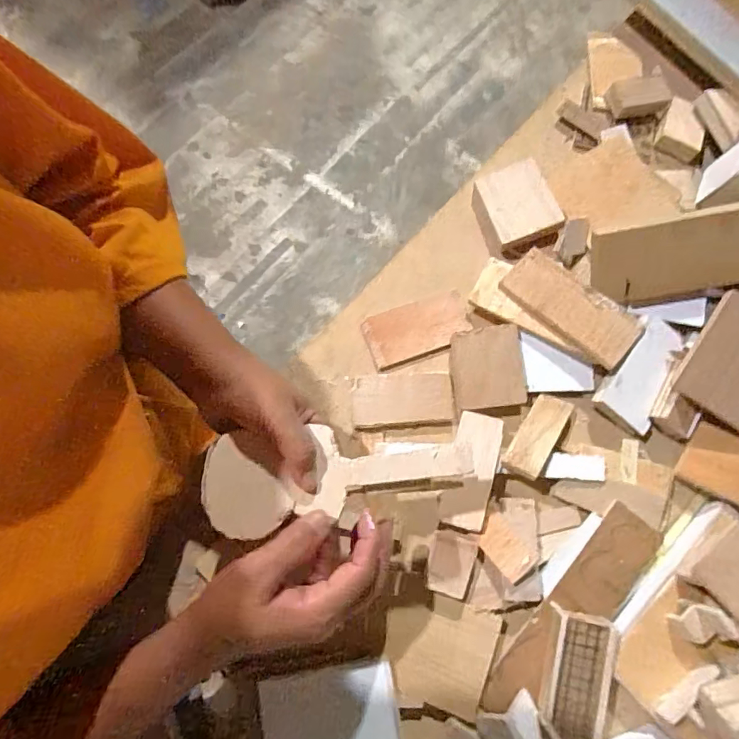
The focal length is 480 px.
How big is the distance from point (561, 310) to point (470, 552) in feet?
0.764

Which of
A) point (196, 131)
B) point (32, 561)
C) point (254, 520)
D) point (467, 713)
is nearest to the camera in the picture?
point (32, 561)

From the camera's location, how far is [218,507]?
33.4 cm

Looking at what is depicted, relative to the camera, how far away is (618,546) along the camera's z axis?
15.93 inches

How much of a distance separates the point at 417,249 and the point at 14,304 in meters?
0.356

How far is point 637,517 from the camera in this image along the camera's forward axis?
0.409 meters

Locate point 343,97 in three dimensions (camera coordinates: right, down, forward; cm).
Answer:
(-8.8, -91.7, 163.0)

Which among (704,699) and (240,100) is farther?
(240,100)

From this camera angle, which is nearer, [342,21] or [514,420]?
[514,420]

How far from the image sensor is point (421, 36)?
5.440ft

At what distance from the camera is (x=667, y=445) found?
44.2 cm

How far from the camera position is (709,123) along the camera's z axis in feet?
1.675

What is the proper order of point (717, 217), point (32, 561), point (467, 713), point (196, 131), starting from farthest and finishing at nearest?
1. point (196, 131)
2. point (717, 217)
3. point (467, 713)
4. point (32, 561)

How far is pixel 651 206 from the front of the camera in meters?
0.454

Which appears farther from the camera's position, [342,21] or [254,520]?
[342,21]

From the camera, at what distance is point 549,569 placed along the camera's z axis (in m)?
0.404

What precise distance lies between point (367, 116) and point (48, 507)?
61.25 inches

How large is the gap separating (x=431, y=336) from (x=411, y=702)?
0.306 meters

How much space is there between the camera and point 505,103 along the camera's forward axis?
1509 millimetres

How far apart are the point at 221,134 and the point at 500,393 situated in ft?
4.617

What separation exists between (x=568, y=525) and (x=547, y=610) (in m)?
0.072

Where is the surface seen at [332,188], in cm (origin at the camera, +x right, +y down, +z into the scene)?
(-11.2, -55.2, 147.5)

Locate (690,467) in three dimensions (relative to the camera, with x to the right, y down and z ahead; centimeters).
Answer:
(28.3, 8.6, 42.6)
